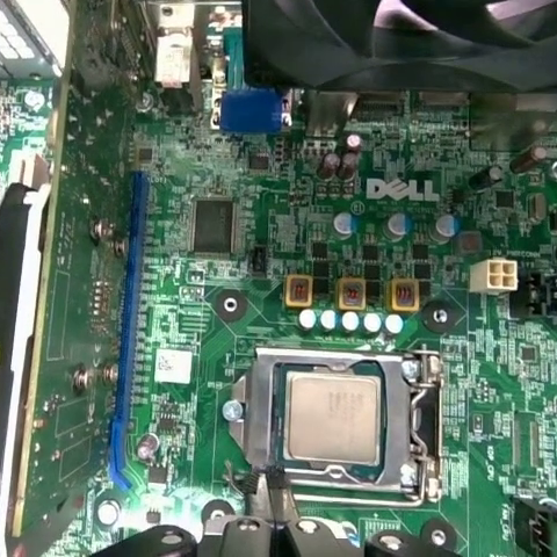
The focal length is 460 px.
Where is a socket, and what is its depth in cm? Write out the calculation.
Location: (332, 427)
Opposite edges: (228, 424), (440, 427)
Size in pixels = sqrt((440 - 228)**2 + (427 - 424)**2) = 212 px
Real size ~ 7.4 cm
Distance = focal length * real size / size in pixels = 460 * 7.4 / 212 = 16.1 cm
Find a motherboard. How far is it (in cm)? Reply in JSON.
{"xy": [189, 175], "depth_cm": 17.7}
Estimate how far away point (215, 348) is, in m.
0.169
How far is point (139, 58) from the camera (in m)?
0.163
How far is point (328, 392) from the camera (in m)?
0.158
